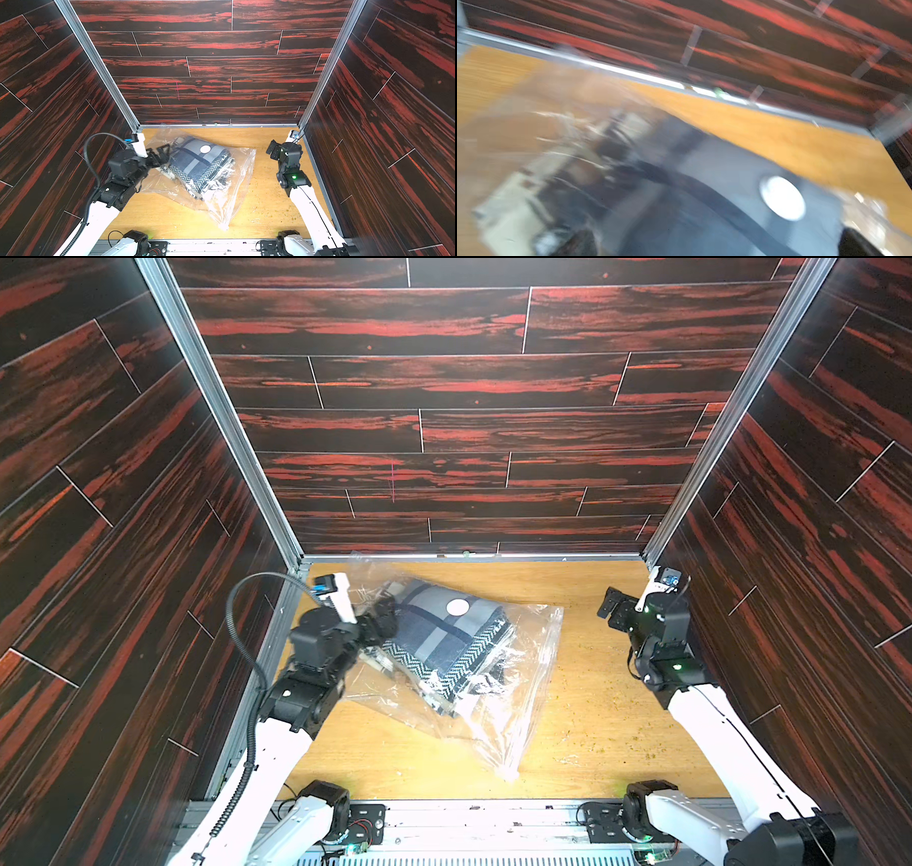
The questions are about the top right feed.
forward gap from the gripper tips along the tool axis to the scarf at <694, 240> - 0.10 m.
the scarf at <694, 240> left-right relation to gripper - Left.
